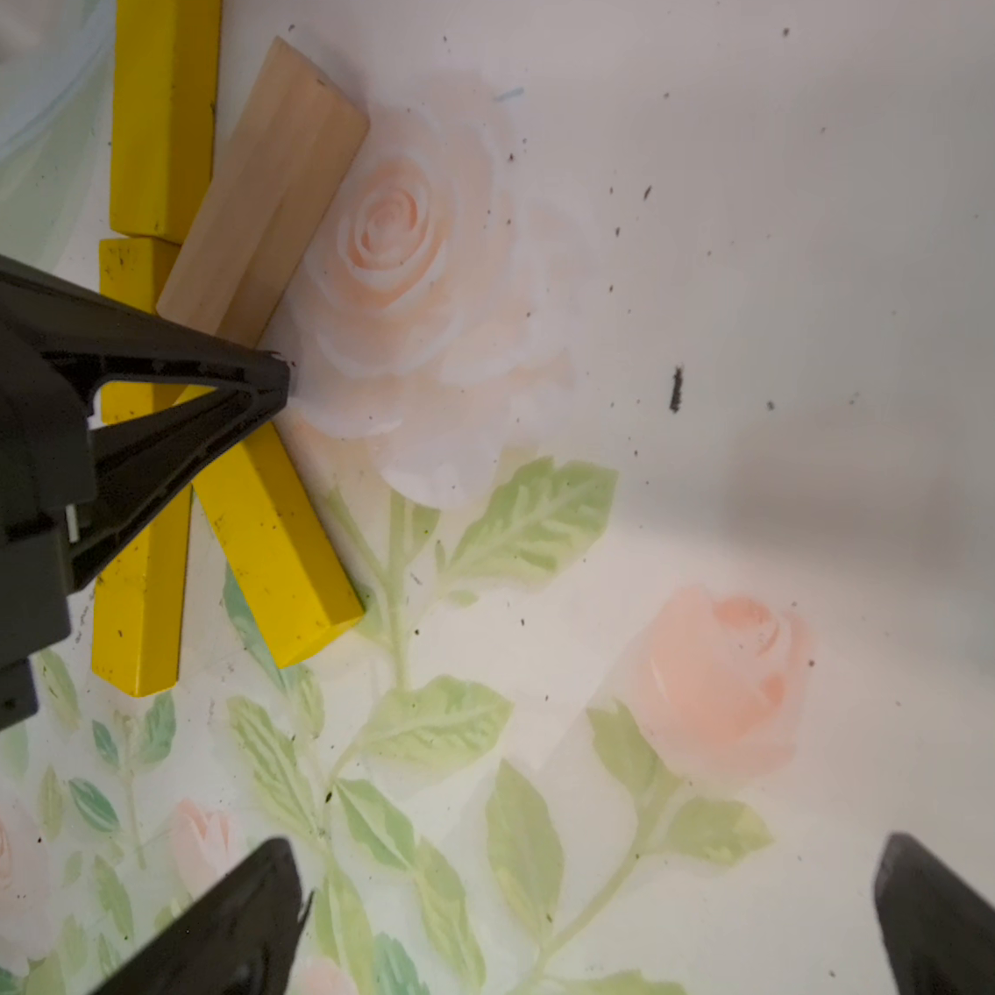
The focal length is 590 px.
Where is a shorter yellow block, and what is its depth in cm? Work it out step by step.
Pixel: (305, 606)
Edge pixels: (229, 449), (324, 645)
Size in the image = √((324 − 229)² + (645 − 449)²) = 218 px
Physical size ≈ 6.8 cm
Depth = focal length × physical size ÷ size in the image = 590 × 6.8 ÷ 218 = 18.4 cm
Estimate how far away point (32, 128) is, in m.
0.247
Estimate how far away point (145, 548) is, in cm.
21.3
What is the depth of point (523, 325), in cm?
16.5
